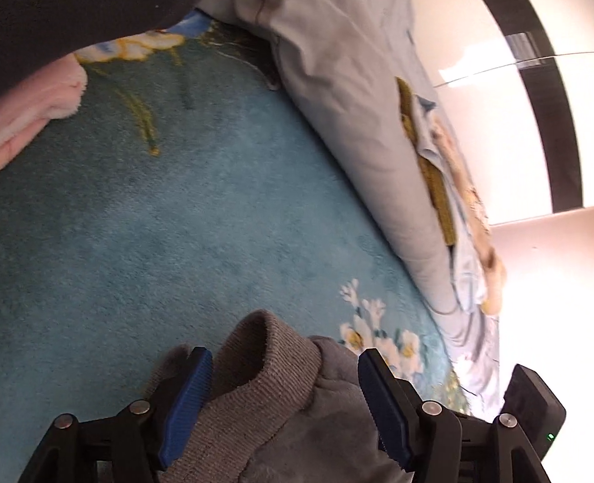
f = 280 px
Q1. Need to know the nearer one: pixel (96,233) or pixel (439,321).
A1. pixel (96,233)

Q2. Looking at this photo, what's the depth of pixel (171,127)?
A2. 15.4 cm

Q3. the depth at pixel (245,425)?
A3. 10.1 cm

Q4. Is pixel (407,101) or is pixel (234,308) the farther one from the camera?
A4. pixel (407,101)

